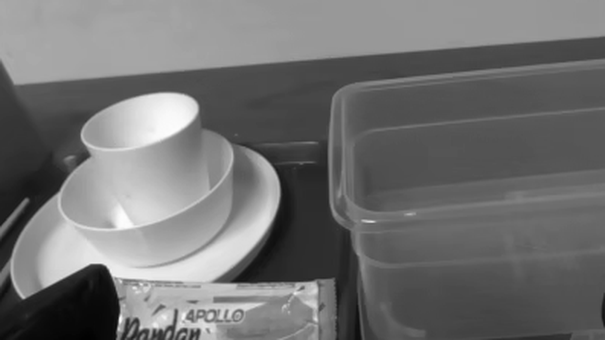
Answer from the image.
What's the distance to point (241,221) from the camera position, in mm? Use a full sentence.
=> The z-distance from the camera to point (241,221) is 365mm.
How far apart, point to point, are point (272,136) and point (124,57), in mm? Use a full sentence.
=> The vector from point (272,136) to point (124,57) has a length of 279mm.
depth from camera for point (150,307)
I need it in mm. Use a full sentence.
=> The camera depth at point (150,307) is 286mm.
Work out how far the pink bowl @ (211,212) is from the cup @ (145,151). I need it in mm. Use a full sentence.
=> The straight-line distance between the pink bowl @ (211,212) and the cup @ (145,151) is 60mm.
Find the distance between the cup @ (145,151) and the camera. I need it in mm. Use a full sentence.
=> The camera sees the cup @ (145,151) at a depth of 306mm.
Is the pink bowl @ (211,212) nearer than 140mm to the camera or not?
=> No.
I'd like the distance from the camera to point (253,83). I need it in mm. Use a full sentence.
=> The distance between the lens and point (253,83) is 581mm.
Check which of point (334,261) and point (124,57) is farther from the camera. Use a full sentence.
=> Looking at point (334,261) and point (124,57), the one further back is point (124,57).
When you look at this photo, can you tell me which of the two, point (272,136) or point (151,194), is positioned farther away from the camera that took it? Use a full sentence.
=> As for point (272,136) and point (151,194), the farther away is point (272,136).
